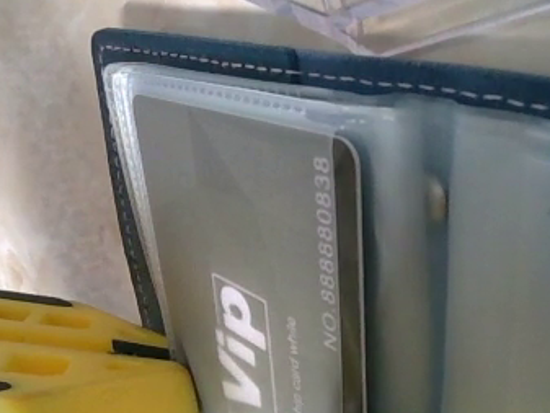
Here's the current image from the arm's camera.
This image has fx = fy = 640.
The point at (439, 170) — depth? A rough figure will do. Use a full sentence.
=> From the viewpoint of this photo, the point at (439, 170) is 3 inches away.
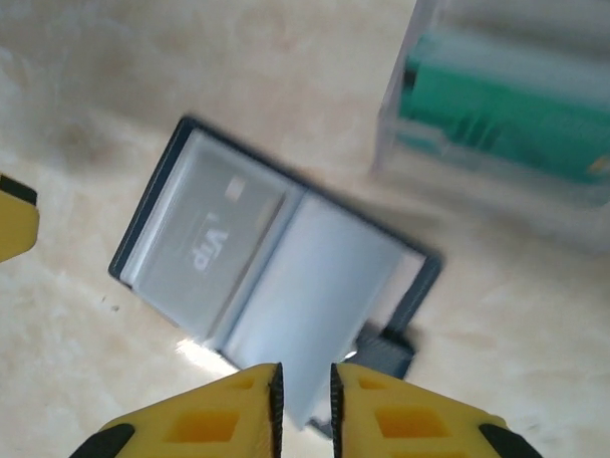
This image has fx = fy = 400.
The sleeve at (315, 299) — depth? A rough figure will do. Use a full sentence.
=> From the viewpoint of this photo, the sleeve at (315, 299) is 7 inches away.
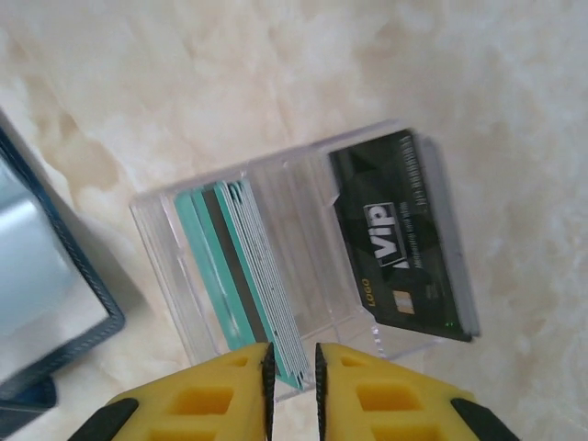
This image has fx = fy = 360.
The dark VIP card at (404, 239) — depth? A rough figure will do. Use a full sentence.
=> From the viewpoint of this photo, the dark VIP card at (404, 239) is 6 inches away.
